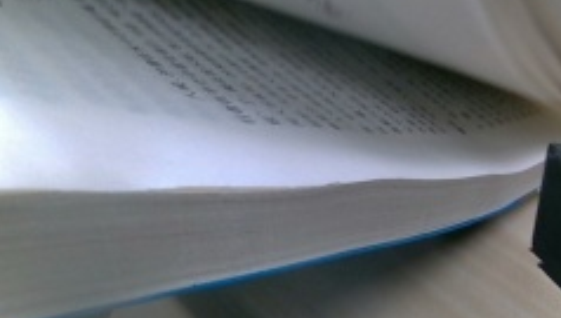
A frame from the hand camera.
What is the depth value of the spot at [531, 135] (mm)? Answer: 198 millimeters
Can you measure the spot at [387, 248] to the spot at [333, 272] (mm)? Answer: 21 millimeters
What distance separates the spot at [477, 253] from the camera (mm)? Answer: 167 millimeters
